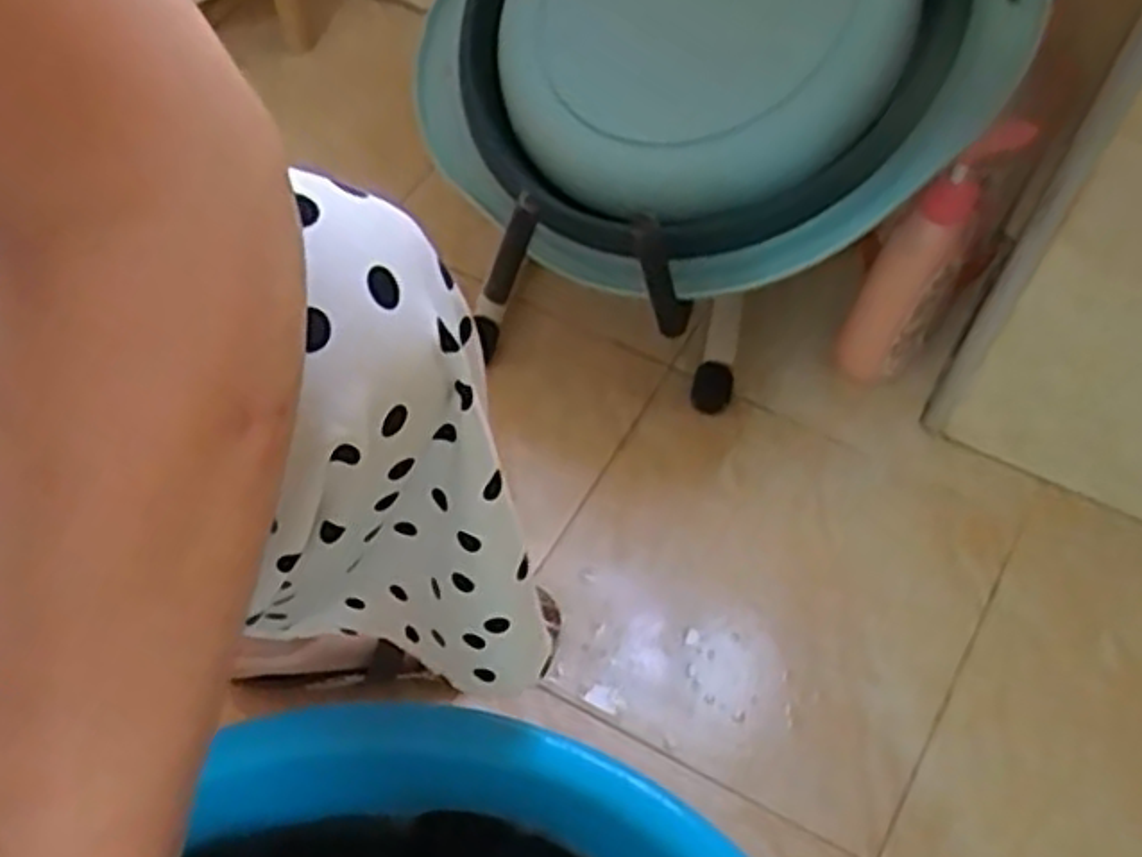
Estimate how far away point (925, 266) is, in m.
0.72
